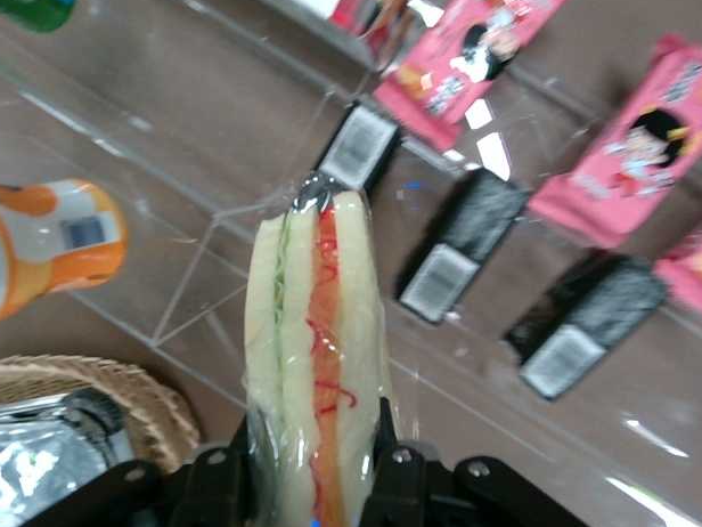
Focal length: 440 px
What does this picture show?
A black gripper is at a wrapped sandwich above clear plastic trays, with pink and black snack packets, an orange and white container and a wicker basket around it.
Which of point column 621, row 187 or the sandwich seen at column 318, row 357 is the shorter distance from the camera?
sandwich seen at column 318, row 357
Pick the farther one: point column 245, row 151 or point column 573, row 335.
point column 245, row 151
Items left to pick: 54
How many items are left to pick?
54 items
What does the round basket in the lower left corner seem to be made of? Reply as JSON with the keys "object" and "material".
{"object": "basket", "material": "wicker"}
